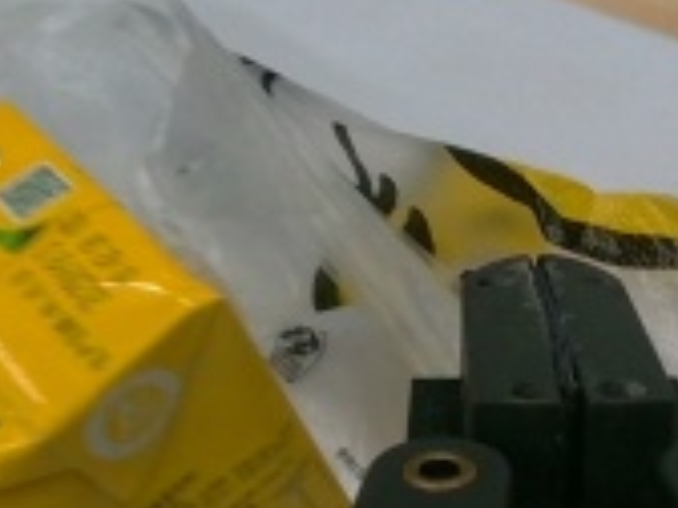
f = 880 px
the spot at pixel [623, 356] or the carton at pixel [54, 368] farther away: The carton at pixel [54, 368]
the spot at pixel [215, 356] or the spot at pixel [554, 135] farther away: The spot at pixel [554, 135]
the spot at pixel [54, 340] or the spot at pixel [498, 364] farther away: The spot at pixel [54, 340]
